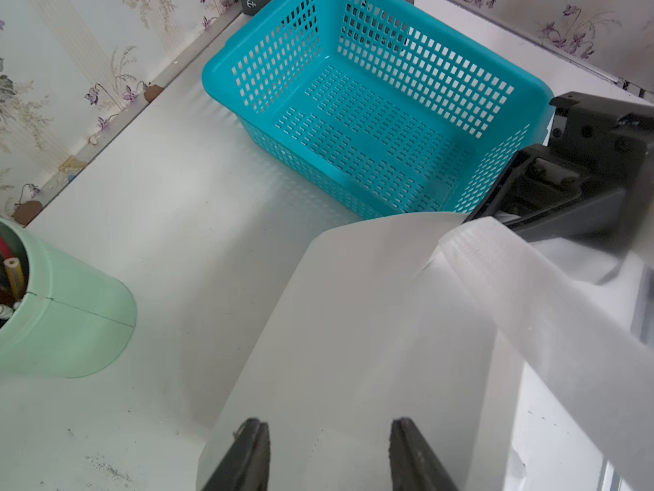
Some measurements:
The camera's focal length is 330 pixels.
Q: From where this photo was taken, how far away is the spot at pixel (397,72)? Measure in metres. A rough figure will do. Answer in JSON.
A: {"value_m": 0.48}
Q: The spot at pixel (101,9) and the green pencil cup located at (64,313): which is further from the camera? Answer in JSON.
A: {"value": "spot at pixel (101,9)"}
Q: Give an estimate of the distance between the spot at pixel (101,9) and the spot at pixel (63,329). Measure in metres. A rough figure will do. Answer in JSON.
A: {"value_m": 0.37}
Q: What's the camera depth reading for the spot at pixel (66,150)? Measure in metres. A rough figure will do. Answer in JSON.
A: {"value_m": 0.44}
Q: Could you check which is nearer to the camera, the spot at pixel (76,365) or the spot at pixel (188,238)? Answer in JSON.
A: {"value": "spot at pixel (76,365)"}
